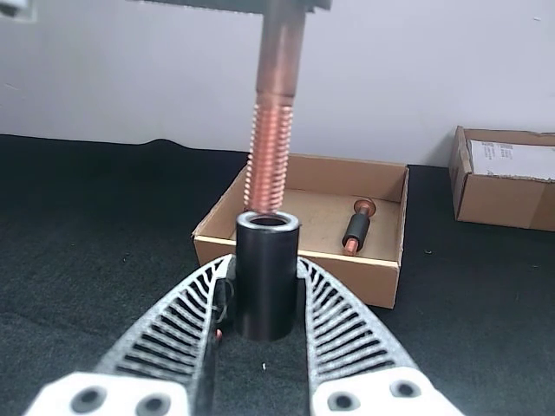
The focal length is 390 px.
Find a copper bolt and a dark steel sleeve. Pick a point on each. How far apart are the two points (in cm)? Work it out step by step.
Copper bolt: at (280, 103), depth ≈ 10.2 cm
Dark steel sleeve: at (266, 237), depth ≈ 10.9 cm
Difference in the image plane ≈ 3.5 cm
Depth difference = 10.9 - 10.2 = 0.7 cm
Total distance = sqrt(difference in the image plane^2 + depth difference^2) = sqrt(3.5^2 + 0.7^2) = 3.6 cm
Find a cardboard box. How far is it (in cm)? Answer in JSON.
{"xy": [324, 186], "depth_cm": 42.2}
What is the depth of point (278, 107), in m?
0.102
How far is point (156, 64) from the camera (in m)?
0.505
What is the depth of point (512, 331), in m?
0.261
